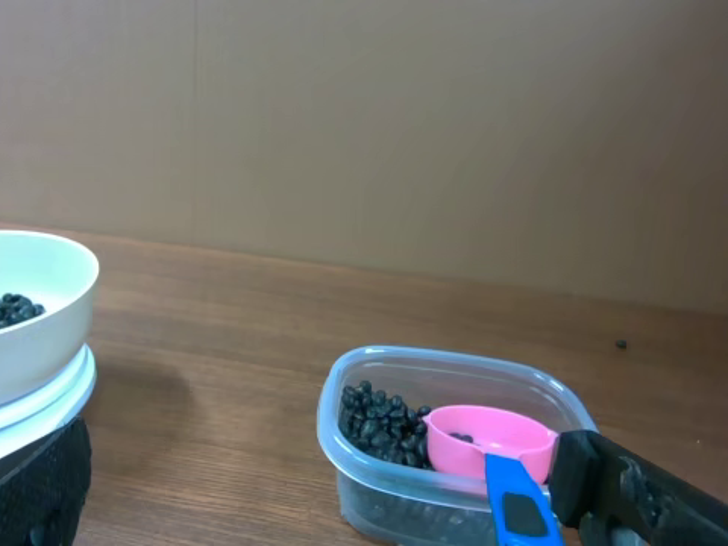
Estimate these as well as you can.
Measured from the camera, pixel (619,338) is 0.558m away.
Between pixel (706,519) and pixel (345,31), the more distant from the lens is pixel (345,31).
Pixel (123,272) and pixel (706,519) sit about 0.576m from each other.
